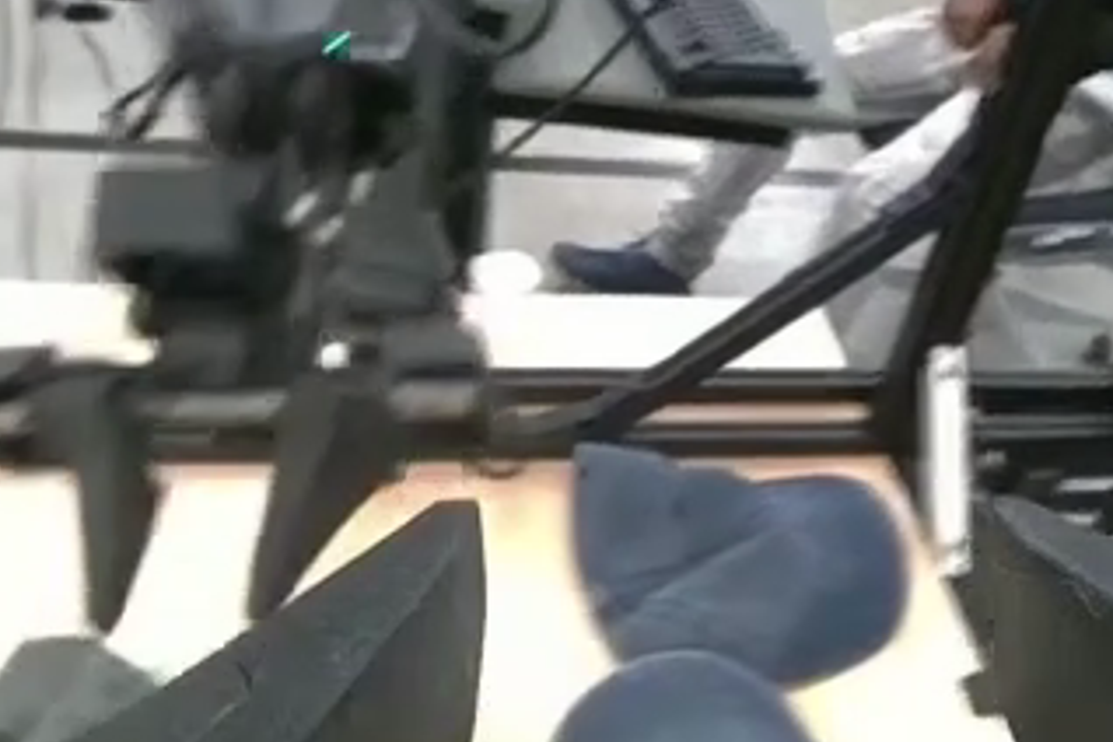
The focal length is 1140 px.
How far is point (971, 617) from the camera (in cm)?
74.1
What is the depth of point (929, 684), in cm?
69.3
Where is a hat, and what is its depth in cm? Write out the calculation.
Pixel: (736, 568)
Edges: (576, 548), (906, 593)
Apparent size = √((906 − 576)² + (593 − 548)²) = 333 px
True size ≈ 20.9 cm
Distance = focal length × true size ÷ apparent size = 1140 × 20.9 ÷ 333 = 71.5 cm
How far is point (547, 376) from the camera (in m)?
0.836
